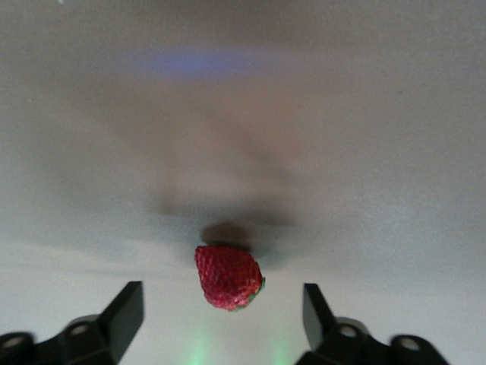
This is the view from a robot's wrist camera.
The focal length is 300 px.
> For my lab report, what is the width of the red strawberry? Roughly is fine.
32 mm
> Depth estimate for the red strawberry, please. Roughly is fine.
148 mm
